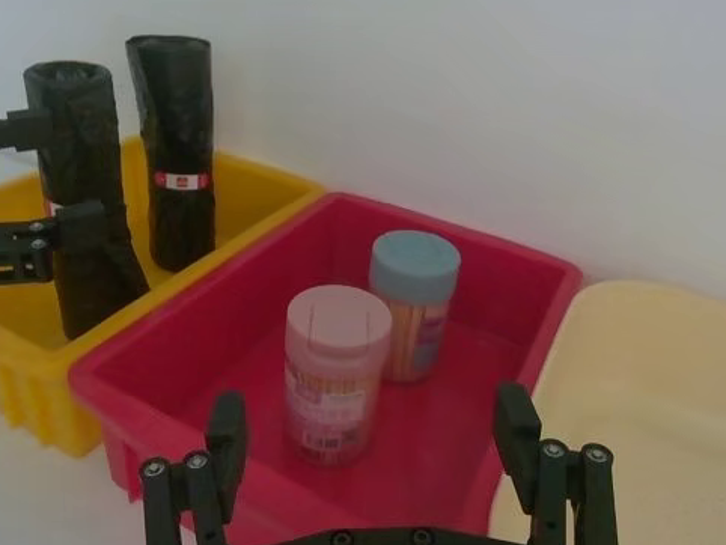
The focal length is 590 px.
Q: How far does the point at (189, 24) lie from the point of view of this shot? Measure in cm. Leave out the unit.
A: 43.9
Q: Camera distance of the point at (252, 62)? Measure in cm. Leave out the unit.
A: 42.9
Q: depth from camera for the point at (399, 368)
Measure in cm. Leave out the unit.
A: 34.6
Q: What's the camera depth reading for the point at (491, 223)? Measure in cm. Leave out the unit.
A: 39.0
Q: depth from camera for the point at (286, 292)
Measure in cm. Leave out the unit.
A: 38.7
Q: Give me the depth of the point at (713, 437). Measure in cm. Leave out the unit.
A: 34.0
